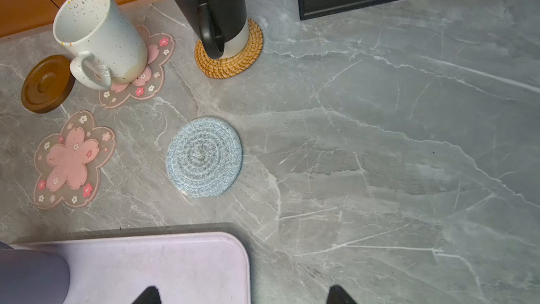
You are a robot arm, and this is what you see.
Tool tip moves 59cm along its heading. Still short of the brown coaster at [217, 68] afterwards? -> no
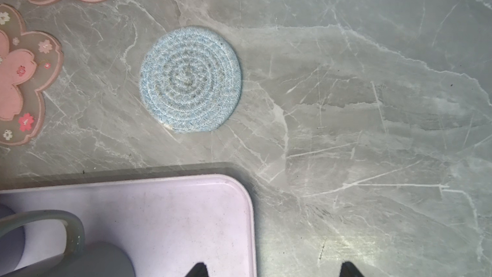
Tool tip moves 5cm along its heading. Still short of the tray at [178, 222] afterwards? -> yes
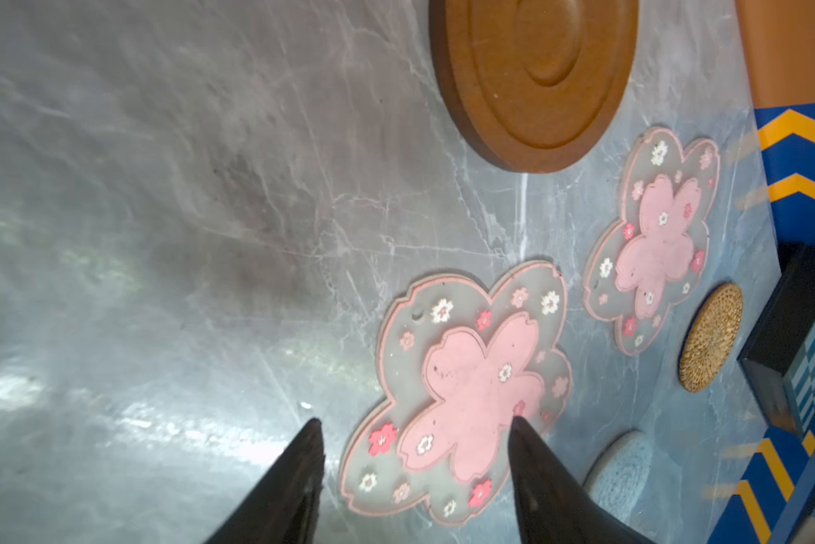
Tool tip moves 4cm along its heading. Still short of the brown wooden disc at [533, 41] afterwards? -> yes
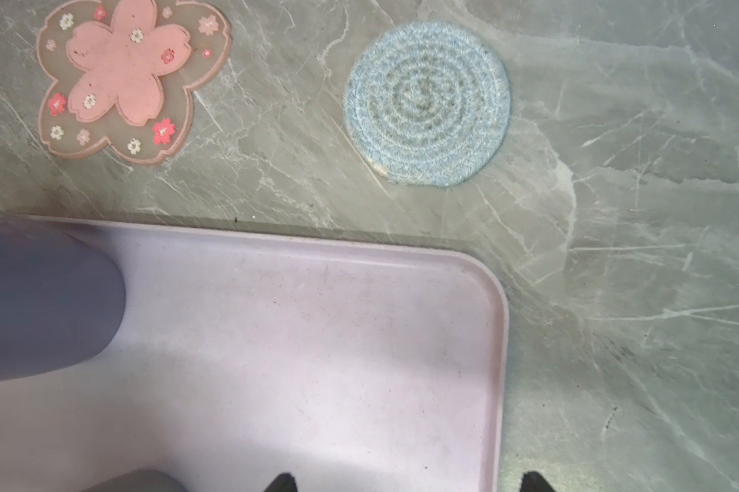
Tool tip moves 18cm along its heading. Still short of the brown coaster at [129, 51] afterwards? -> yes
